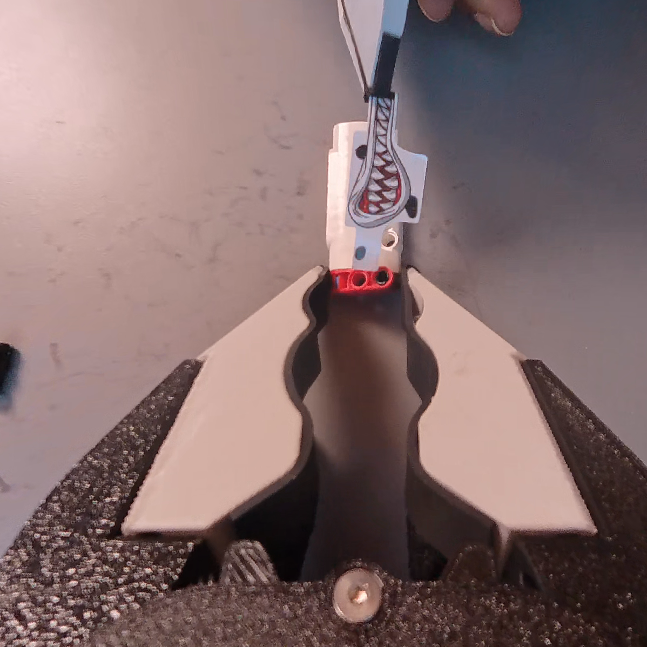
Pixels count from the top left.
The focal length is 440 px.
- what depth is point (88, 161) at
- Around 159 mm.
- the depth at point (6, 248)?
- I'd estimate 152 mm.
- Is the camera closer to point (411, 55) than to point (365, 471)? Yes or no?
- No.
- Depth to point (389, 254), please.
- It's about 147 mm away.
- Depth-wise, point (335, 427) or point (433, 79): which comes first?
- Going with point (335, 427).
